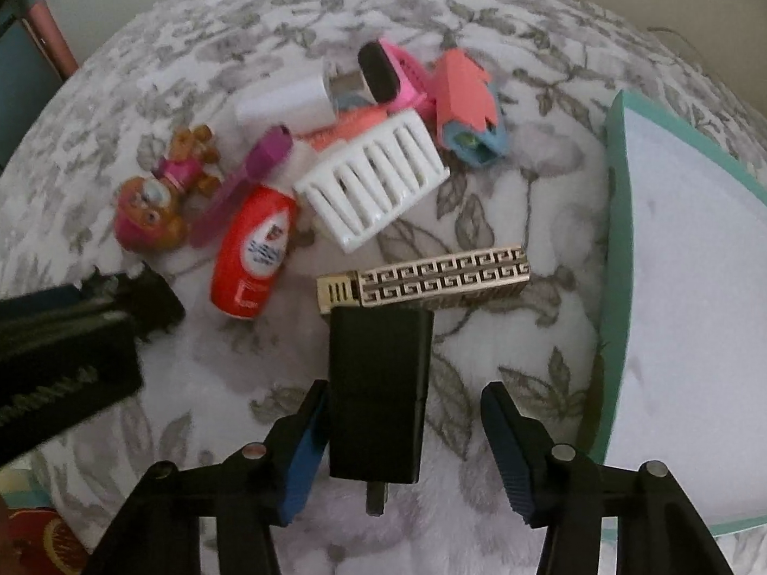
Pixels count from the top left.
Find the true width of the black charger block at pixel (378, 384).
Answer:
~0.026 meters
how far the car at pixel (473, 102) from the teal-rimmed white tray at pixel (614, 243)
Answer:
~0.091 meters
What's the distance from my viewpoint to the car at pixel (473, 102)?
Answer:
~0.133 meters
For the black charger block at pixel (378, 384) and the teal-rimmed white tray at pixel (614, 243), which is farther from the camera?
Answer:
the teal-rimmed white tray
